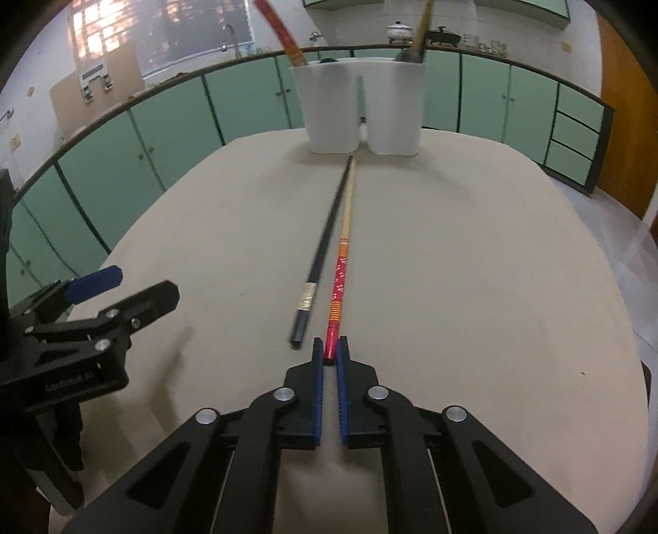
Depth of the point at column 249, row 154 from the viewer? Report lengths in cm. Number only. 34.7
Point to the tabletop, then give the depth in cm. column 472, row 267, 15.3 cm
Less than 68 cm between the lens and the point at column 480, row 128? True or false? false
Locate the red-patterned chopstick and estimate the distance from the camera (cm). column 339, row 287, 15.3 cm
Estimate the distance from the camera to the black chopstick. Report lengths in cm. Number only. 17.4
